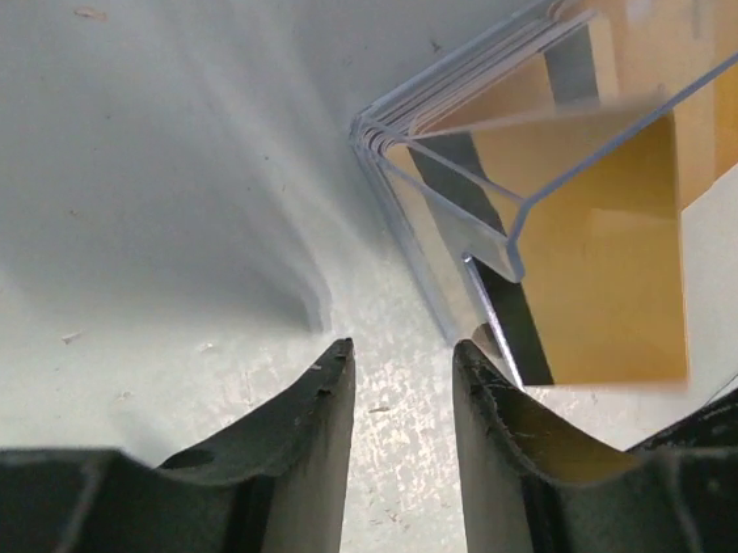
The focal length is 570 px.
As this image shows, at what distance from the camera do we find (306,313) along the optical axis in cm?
14.9

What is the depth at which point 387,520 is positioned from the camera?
20.6 centimetres

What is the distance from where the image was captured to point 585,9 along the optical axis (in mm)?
136

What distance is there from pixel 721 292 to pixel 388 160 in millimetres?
198

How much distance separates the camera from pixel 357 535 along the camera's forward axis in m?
0.202

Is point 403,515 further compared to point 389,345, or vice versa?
point 403,515

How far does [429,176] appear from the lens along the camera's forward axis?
131mm

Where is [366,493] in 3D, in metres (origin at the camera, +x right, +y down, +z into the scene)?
(-0.001, 0.075, 0.193)

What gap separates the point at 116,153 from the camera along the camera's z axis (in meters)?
0.113

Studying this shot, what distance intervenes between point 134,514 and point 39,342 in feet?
0.328

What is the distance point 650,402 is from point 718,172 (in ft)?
0.415

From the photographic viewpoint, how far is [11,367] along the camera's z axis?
0.400ft

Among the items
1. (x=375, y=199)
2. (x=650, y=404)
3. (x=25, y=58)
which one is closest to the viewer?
(x=25, y=58)

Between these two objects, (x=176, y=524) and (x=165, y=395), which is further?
(x=165, y=395)

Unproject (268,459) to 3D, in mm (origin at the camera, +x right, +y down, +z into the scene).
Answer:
(-13, 24, 74)

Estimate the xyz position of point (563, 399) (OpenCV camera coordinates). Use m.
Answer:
(0.079, 0.050, 0.224)

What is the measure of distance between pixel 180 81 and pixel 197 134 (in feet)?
0.035

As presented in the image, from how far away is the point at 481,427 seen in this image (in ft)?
0.292

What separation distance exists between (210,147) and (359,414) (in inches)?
3.70

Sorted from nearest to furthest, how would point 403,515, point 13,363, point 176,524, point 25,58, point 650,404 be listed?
point 176,524
point 25,58
point 13,363
point 403,515
point 650,404

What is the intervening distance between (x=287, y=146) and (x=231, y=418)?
0.074m

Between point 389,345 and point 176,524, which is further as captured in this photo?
point 389,345

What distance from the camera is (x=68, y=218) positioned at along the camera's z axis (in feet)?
0.374
